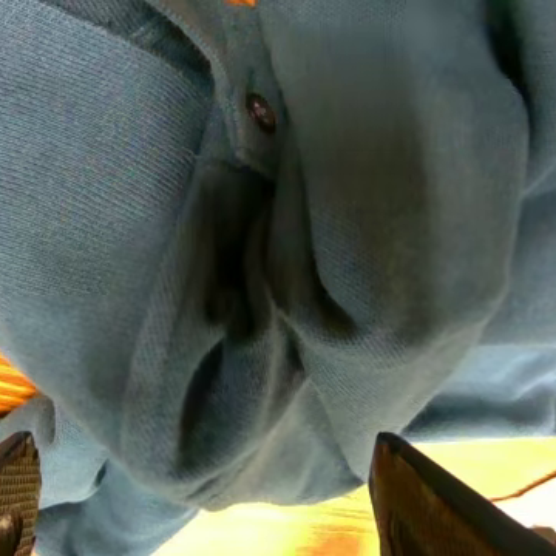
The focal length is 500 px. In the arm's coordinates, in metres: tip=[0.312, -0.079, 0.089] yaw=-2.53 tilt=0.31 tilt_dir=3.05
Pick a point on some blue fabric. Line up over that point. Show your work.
Blue fabric: at (410, 267)
Spot straight below the gripper: (180, 360)
Gap right in the picture ~ 0.055 m
Gap up in the picture ~ 0.016 m
Picture right, in the arm's axes = (cos(yaw), sin(yaw)) = (cos(-2.53), sin(-2.53)) = (-0.819, -0.574)
Picture up, in the arm's axes = (-sin(yaw), cos(yaw)) = (0.574, -0.819)
Move = gap right * picture right + gap up * picture up = 0.055 * (-0.819, -0.574) + 0.016 * (0.574, -0.819) = (-0.036, -0.045) m
Goal = tip + move = (0.312, -0.079) + (-0.036, -0.045) = (0.276, -0.124) m
Distance to move = sqrt((-0.036)**2 + (-0.045)**2) = 0.058 m
Lined up before the move (within 0.02 m)? 0.058 >= 0.02, so no
